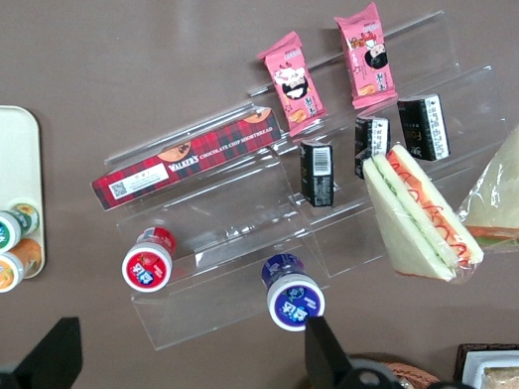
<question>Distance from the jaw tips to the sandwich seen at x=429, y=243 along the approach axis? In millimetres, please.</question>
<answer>205</answer>
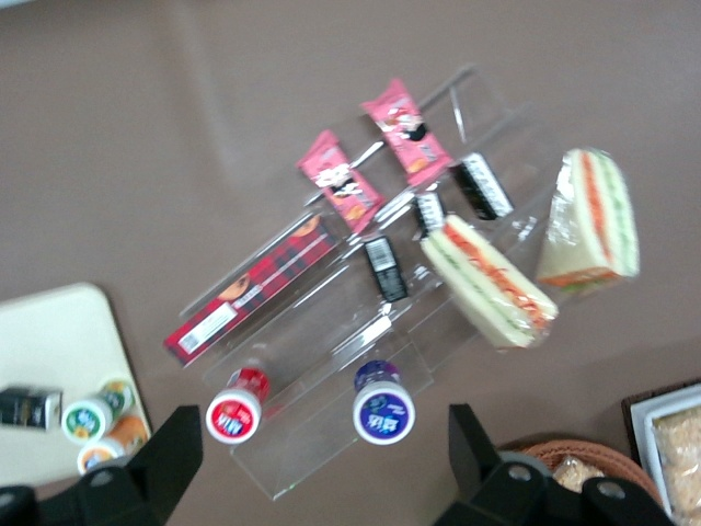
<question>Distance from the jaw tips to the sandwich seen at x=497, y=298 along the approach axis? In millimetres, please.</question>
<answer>221</answer>
